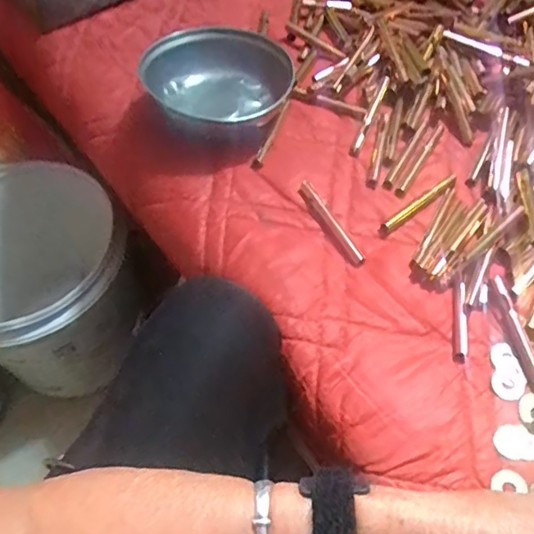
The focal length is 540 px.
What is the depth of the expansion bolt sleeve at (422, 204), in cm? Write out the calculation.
Endpoints: (380, 232), (455, 176)
True size ≈ 8.0 cm
Size in the image = √((455 − 380)² + (232 − 176)²) = 94 px
Distance from the camera = focal length × true size / size in the image = 540 × 8.0 / 94 = 46.0 cm
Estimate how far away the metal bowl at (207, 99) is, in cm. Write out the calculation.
Endpoints: (138, 77), (295, 77)
True size ≈ 14.7 cm
Size in the image = 295 − 138 = 157 px
Distance from the camera = focal length × true size / size in the image = 540 × 14.7 / 157 = 50.6 cm
